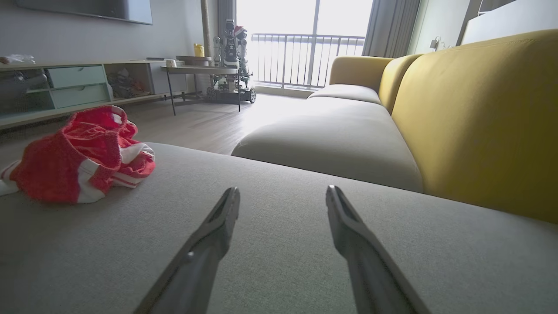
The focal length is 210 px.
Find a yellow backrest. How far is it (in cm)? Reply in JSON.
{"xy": [475, 114], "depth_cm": 43.9}
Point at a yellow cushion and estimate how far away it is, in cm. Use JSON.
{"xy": [398, 66], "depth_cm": 153.7}
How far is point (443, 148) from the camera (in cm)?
53.9
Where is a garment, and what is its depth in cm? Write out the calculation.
Location: (86, 158)
Opposite edges: (61, 128), (87, 202)
Apparent span = √((87 − 61)² + (202 − 128)²) = 78 px
Actual span ≈ 10.9 cm
Depth = focal length × actual span ÷ apparent span = 210 × 10.9 ÷ 78 = 29.3 cm
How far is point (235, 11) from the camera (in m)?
3.54
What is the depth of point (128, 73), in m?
2.32
